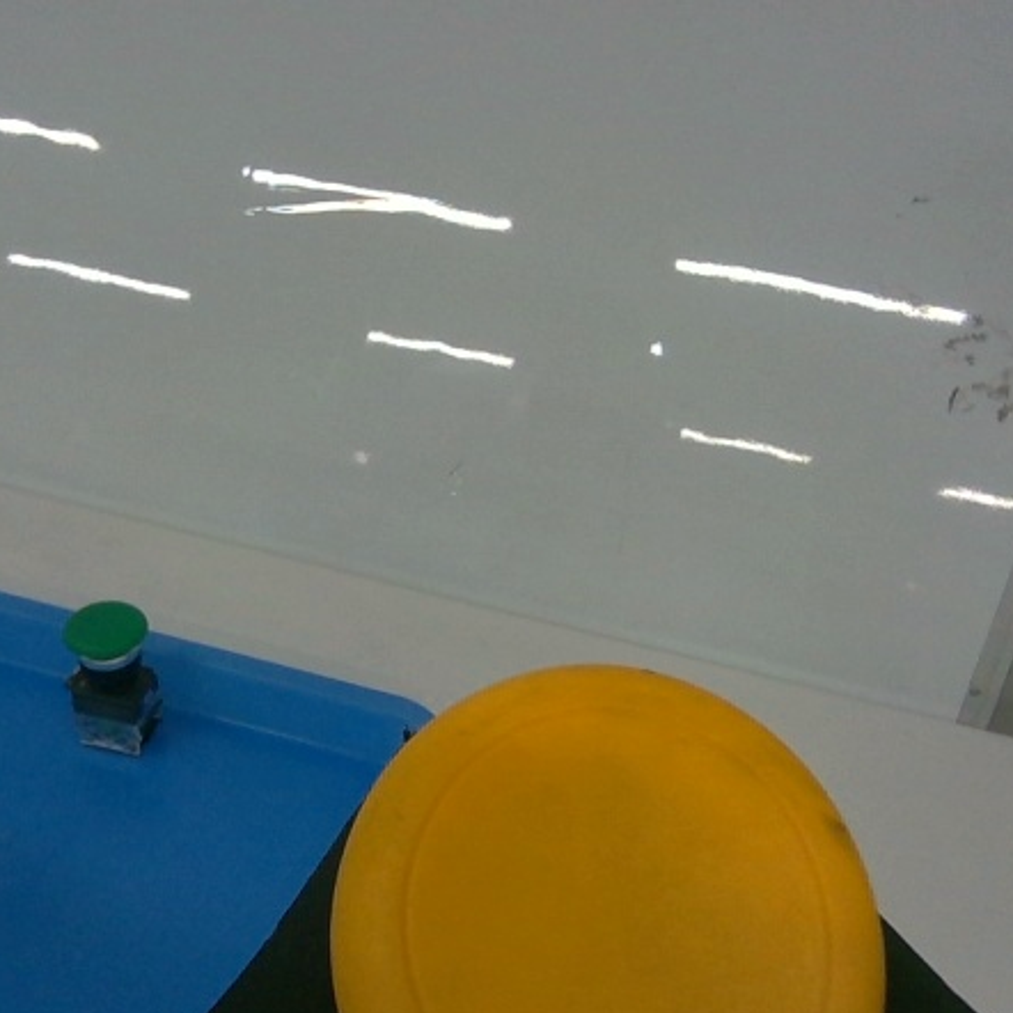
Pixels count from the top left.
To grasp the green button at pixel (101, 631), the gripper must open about 3.8 cm.
